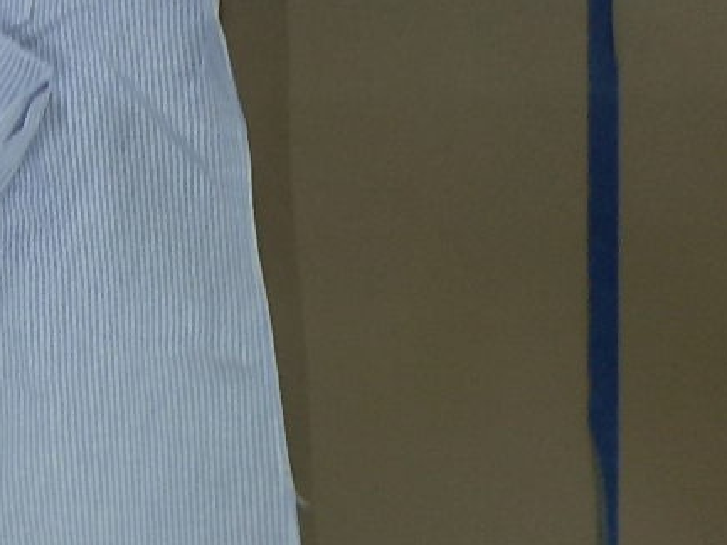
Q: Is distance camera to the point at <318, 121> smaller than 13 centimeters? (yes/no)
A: no
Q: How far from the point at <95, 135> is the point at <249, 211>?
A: 6.6 centimeters
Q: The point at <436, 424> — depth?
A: 27.4 centimeters
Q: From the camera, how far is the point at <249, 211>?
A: 27.7 centimeters
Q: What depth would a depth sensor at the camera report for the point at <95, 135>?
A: 28.3 centimeters
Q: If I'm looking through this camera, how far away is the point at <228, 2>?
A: 27.4 centimeters
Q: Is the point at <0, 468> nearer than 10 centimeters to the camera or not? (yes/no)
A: no
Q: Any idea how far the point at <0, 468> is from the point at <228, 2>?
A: 19.3 centimeters
